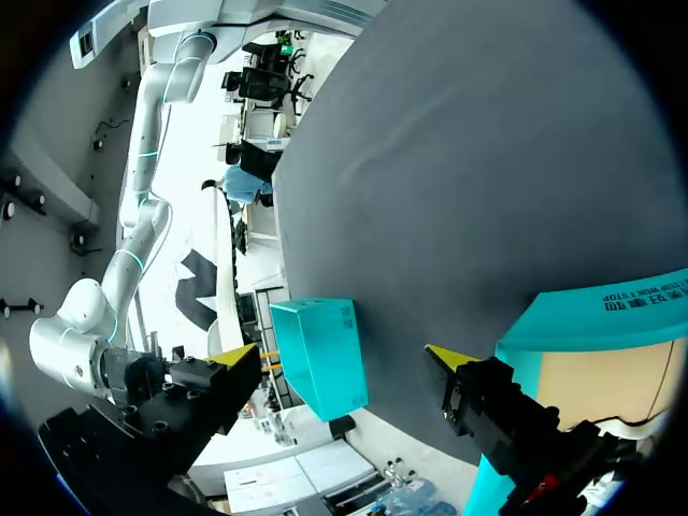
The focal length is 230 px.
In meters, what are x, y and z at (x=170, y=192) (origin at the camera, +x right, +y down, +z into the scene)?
(-2.529, -1.039, 2.527)

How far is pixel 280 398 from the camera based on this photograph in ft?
8.515

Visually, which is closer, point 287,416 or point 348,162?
point 348,162

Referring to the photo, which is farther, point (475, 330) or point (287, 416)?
point (287, 416)

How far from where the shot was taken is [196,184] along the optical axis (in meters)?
2.736

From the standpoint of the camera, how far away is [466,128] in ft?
0.767

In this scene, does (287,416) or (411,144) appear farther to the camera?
(287,416)

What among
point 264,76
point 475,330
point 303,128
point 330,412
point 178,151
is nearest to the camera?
point 475,330

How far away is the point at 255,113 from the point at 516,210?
4.168 metres

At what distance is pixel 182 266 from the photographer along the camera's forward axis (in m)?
0.242

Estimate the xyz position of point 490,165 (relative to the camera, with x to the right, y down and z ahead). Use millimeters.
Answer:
(184, -122, 218)

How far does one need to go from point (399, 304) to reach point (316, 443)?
324.6 cm

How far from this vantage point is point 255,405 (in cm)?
271.9

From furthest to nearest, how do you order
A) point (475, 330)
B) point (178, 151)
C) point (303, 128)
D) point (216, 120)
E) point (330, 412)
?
point (216, 120)
point (178, 151)
point (303, 128)
point (330, 412)
point (475, 330)

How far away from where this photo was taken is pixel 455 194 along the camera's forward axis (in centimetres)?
27.4

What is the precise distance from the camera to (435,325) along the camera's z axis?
0.329 m

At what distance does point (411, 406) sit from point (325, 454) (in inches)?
120.74

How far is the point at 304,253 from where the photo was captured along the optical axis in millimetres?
796

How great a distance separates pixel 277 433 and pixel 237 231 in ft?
9.613

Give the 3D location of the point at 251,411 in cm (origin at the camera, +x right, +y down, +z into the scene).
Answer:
(-136.4, 221.7, 268.3)

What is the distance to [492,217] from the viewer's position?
0.231 meters

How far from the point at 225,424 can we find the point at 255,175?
2263mm

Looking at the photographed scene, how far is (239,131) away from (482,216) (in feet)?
12.948
